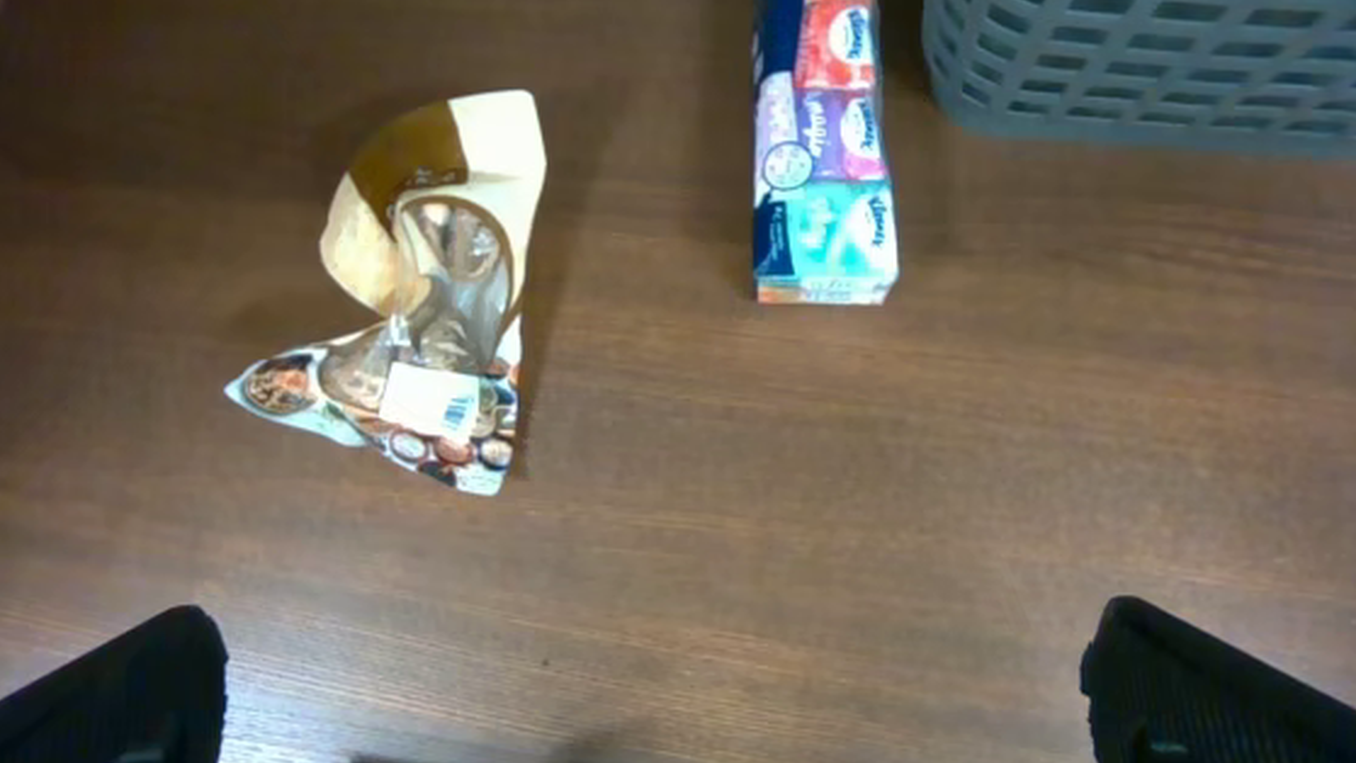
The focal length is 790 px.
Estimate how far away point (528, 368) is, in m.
0.455
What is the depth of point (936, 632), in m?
0.407
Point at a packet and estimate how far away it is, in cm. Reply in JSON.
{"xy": [402, 390], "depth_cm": 41.4}
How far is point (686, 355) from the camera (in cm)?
45.0
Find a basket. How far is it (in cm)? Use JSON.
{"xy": [1201, 40], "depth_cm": 34.6}
